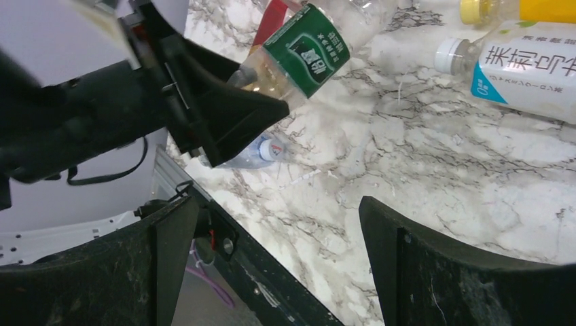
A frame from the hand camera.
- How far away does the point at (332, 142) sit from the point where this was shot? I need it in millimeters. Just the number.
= 391
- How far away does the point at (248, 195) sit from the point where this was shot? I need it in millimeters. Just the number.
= 521
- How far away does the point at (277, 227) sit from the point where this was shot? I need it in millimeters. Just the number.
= 474
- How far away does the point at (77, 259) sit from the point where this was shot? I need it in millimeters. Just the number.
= 73
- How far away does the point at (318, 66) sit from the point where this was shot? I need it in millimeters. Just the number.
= 254
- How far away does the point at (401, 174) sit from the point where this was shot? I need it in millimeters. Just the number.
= 328
